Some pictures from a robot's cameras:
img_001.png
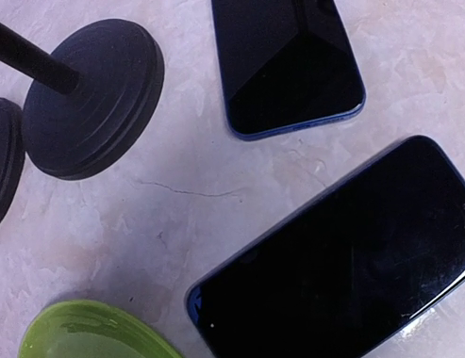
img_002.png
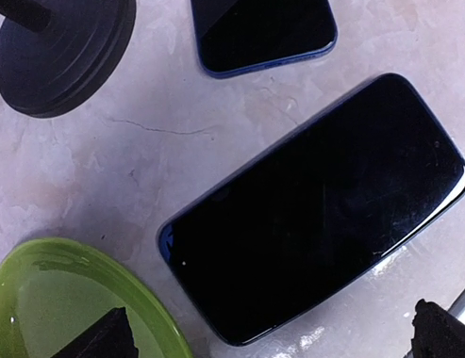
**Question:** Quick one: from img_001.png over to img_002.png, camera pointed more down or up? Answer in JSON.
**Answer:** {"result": "down"}

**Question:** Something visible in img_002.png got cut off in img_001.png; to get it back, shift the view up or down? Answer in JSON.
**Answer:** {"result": "down"}

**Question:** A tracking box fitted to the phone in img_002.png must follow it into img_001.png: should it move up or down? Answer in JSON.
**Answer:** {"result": "down"}

